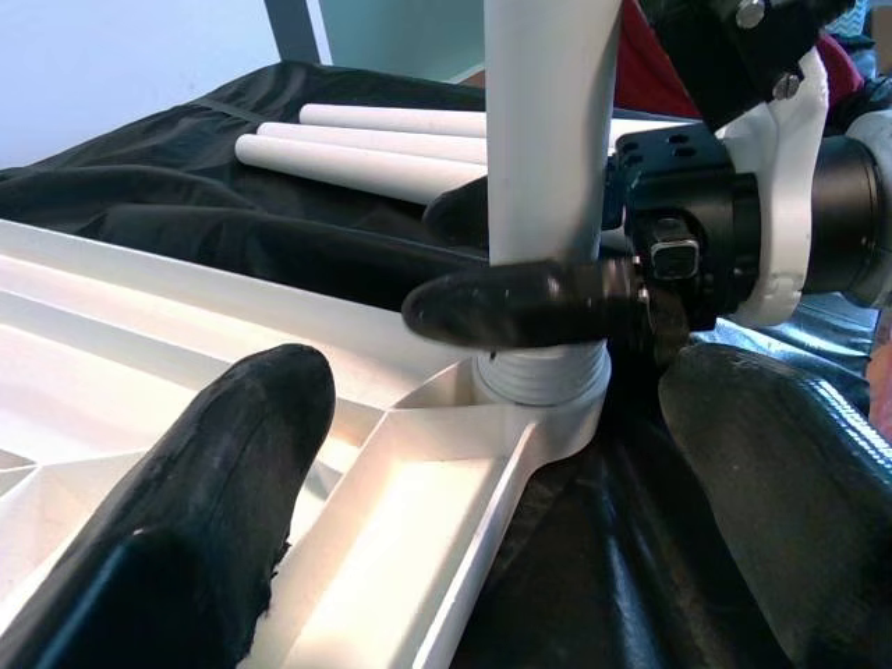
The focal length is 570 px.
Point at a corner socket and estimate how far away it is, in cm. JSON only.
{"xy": [544, 383], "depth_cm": 20.5}
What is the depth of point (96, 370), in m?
0.259
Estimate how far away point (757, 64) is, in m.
0.132
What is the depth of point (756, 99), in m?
0.138
